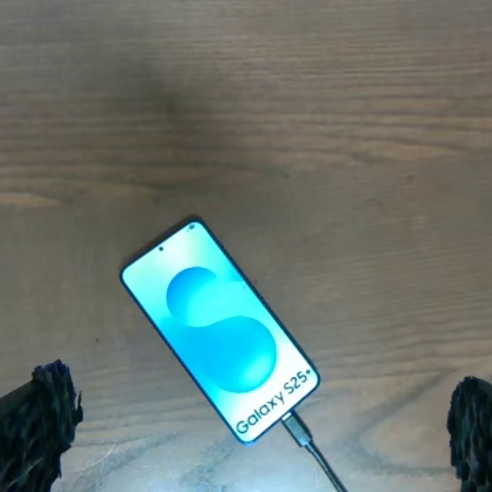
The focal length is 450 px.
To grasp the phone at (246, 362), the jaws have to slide left.
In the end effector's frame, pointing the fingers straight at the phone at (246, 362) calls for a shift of 1 cm to the left and 14 cm down.
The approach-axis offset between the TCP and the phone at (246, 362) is 18 cm.
